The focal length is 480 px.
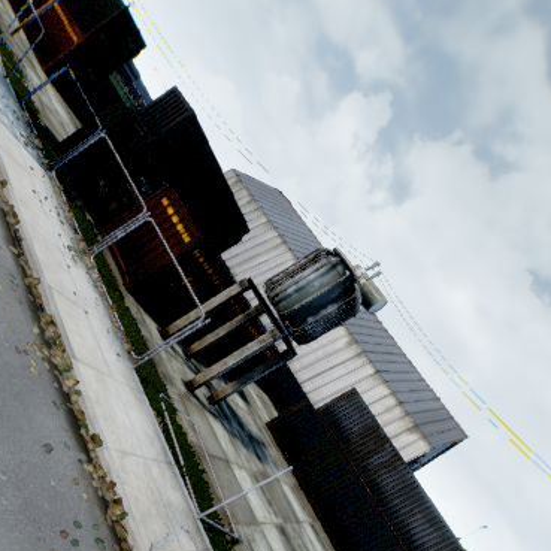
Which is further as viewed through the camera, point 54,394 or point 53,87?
point 53,87

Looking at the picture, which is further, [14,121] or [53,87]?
[53,87]

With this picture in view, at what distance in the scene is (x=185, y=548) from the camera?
303 inches

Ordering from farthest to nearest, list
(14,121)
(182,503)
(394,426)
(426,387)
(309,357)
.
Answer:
(426,387) → (309,357) → (394,426) → (14,121) → (182,503)

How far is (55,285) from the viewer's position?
9.44 metres

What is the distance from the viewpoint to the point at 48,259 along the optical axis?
9986 millimetres

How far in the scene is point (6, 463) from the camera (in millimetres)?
5002

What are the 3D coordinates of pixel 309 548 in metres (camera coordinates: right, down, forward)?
(1.41, 11.15, 18.47)

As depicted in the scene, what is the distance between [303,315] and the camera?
16.3m

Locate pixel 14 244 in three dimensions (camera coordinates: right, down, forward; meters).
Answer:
(-5.31, -0.63, 9.22)

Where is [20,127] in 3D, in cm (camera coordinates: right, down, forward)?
(-801, -457, 1472)

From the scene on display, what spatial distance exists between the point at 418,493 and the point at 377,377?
2877 centimetres

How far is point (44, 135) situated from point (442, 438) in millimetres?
52828

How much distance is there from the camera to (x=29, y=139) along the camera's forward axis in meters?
14.6

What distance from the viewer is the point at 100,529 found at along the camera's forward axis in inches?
235

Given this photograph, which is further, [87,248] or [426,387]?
[426,387]

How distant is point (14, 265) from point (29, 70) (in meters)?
18.9

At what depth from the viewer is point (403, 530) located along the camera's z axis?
1062 inches

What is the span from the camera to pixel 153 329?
1544cm

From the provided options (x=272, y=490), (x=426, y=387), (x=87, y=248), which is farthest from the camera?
(x=426, y=387)

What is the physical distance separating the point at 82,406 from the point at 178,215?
9378 millimetres

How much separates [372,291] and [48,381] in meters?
13.1

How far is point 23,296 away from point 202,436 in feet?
23.2
